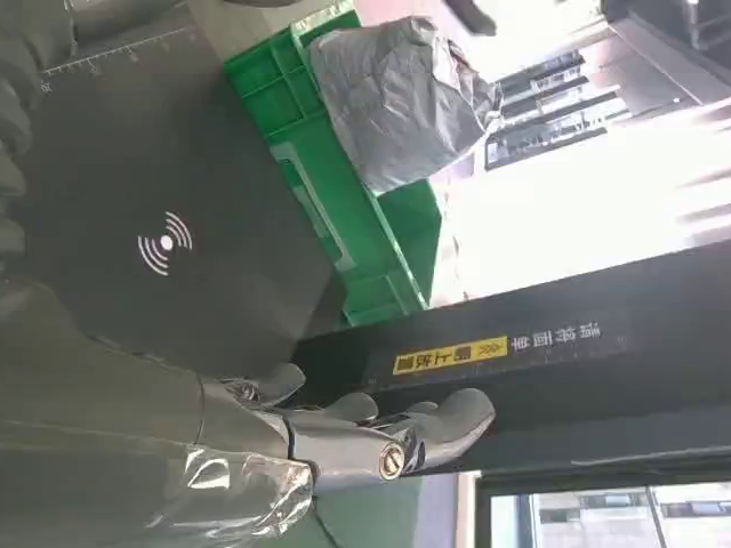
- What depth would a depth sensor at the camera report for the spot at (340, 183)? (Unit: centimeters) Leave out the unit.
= 55.6
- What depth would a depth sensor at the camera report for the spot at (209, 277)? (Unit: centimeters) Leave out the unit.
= 41.2
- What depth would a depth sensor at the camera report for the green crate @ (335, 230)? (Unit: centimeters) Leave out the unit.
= 59.4
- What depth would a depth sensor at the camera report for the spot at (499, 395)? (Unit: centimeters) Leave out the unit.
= 33.7
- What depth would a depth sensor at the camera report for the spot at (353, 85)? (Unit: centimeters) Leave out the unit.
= 48.1
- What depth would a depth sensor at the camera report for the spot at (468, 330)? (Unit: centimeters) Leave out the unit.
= 40.1
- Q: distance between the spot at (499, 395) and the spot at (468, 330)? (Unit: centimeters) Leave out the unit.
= 7.5
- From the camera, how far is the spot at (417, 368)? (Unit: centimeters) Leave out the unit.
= 39.3
